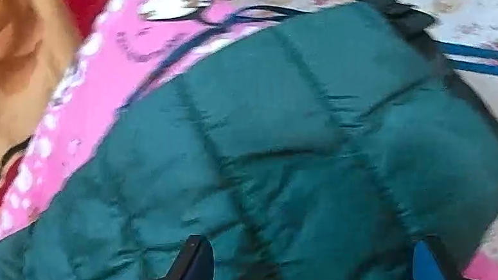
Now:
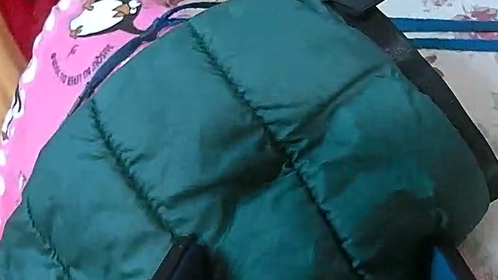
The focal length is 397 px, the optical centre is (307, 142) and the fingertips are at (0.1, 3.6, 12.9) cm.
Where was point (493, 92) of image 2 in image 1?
out of view
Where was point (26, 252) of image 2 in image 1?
[89, 203]
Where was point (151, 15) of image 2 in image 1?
[221, 10]
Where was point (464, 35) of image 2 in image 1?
[486, 61]
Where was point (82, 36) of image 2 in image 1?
[153, 21]
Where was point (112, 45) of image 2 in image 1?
[184, 32]
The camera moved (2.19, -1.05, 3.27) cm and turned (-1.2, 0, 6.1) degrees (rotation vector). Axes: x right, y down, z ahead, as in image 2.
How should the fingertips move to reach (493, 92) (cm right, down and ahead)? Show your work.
Same point in image 1: out of view, so can't triangulate
Depth by eye: about 15.1 cm
Right of the camera: about 7.8 cm
Down from the camera: about -2.1 cm
From the fingertips = (right, down, depth) - fingertips = (7.8, -2.1, 15.1) - (0.1, 3.6, 12.9) = (7.7, -5.7, 2.2) cm
Between the fingers? no
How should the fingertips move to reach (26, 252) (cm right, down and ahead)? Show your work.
Same point in image 1: (89, 203)
Lens distortion: too large to triangulate
Depth by eye: about 13.6 cm
Right of the camera: about -12.3 cm
Down from the camera: about 4.8 cm
From the fingertips = (right, down, depth) - fingertips = (-12.3, 4.8, 13.6) - (0.1, 3.6, 12.9) = (-12.4, 1.2, 0.7) cm
Between the fingers? no
